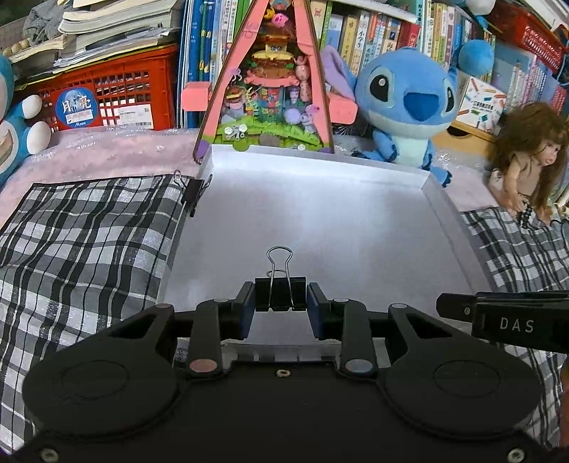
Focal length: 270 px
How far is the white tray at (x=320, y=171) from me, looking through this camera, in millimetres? 319
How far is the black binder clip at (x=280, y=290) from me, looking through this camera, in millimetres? 148
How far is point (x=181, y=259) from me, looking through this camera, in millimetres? 213
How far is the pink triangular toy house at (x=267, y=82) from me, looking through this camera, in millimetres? 275
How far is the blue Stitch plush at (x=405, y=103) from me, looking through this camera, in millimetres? 270
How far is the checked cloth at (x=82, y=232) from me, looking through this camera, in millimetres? 218
